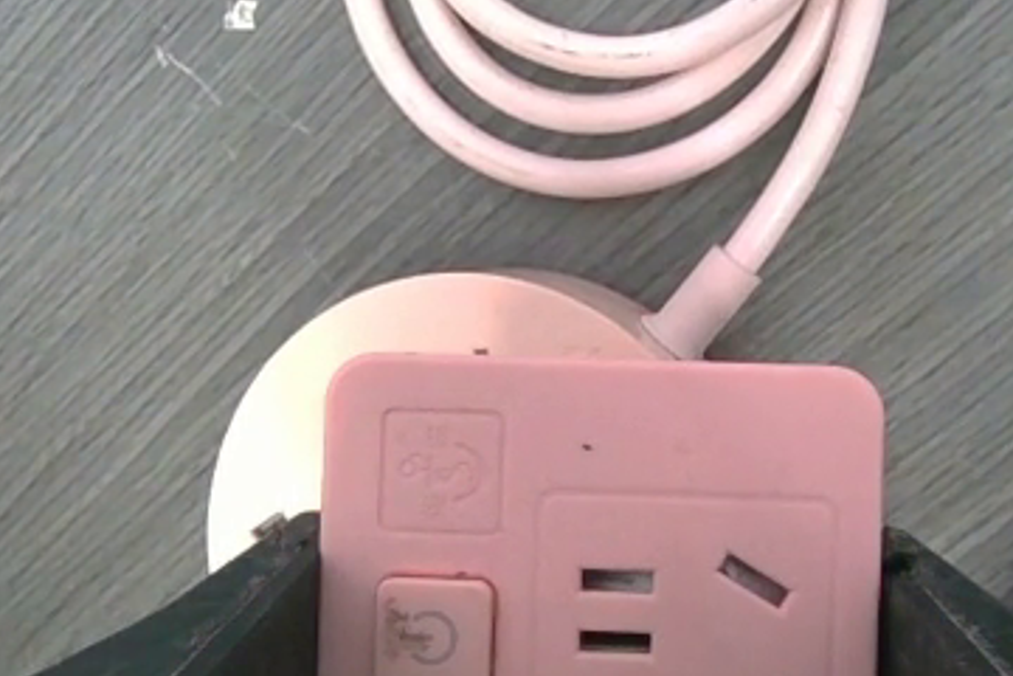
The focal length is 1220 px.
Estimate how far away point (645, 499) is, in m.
0.123
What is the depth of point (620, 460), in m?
0.124
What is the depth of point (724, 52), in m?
0.208
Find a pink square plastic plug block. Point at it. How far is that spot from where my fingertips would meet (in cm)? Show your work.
Where the fingertips would meet: at (602, 557), depth ≈ 14.9 cm
Pink square plastic plug block: at (603, 519), depth ≈ 12.4 cm
Forward = object depth - fingertip depth = 12.4 - 14.9 = -2.5 cm
Right of the fingertips ≈ 0.1 cm
Down from the fingertips ≈ -0.7 cm
Distance = √(forward² + right² + down²) = √((-2.5)² + 0.1² + (-0.7)²) = 2.6 cm
